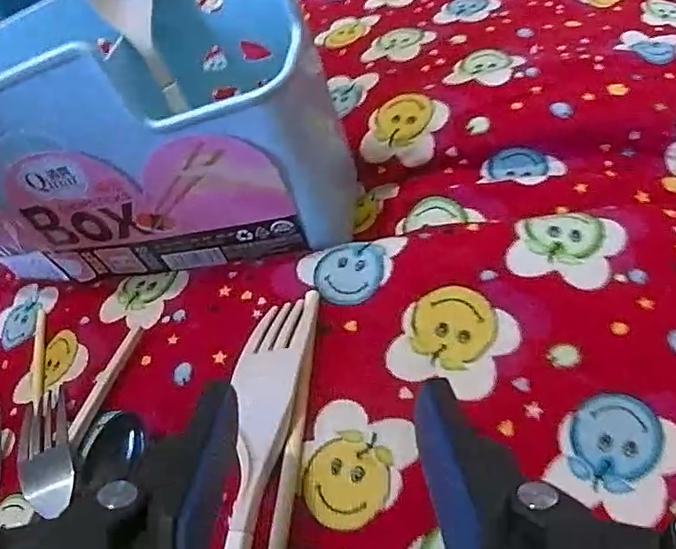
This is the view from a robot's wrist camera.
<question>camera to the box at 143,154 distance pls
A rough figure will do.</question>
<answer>I'd say 167 mm.</answer>
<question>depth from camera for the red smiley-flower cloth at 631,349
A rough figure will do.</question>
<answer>It's roughly 140 mm from the lens.</answer>
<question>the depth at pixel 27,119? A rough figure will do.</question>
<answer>Roughly 153 mm from the viewpoint.</answer>
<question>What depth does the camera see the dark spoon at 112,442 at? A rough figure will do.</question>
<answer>I'd say 158 mm.</answer>
